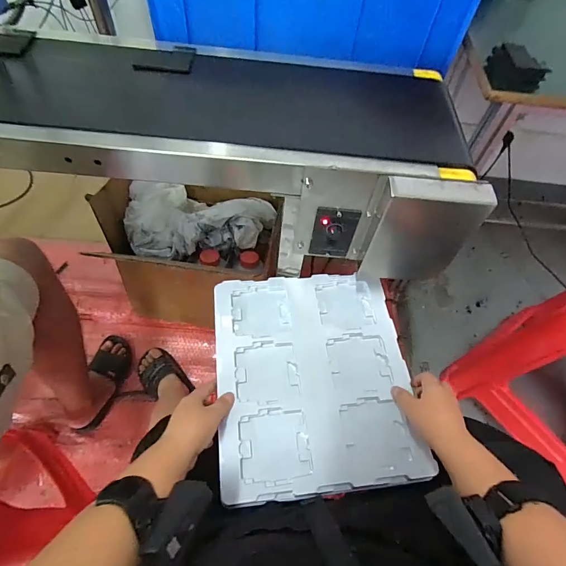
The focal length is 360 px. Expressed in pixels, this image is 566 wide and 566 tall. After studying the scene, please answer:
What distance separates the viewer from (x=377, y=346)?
56.9 centimetres

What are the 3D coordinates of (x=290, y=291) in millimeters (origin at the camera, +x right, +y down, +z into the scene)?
(13, 14, 604)

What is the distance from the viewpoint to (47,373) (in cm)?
80.1

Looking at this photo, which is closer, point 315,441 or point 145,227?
point 315,441

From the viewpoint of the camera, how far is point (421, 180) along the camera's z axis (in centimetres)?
42.9

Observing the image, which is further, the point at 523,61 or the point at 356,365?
the point at 523,61

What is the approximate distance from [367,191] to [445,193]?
0.091 metres

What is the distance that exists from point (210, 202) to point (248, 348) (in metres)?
0.641

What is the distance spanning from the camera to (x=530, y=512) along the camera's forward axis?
1.013 ft

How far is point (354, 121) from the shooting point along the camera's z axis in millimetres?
728

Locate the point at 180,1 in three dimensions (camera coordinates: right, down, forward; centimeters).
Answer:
(-18.0, -49.5, 63.5)

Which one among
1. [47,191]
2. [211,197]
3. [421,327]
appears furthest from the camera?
[47,191]

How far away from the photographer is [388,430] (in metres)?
0.511

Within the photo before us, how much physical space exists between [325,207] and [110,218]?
24.16 inches

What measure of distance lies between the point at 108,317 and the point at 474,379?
3.514 feet

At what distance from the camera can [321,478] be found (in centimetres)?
46.0

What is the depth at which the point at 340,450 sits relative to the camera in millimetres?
481

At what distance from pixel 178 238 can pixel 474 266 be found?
3.561 feet

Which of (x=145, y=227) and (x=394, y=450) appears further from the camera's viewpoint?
(x=145, y=227)

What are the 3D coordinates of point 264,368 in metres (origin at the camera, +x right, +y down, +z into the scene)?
(-0.027, 0.128, 0.539)

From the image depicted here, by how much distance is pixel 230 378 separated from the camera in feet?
1.715

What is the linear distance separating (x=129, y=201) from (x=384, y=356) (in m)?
0.750

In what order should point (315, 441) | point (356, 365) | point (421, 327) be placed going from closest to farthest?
point (315, 441)
point (356, 365)
point (421, 327)
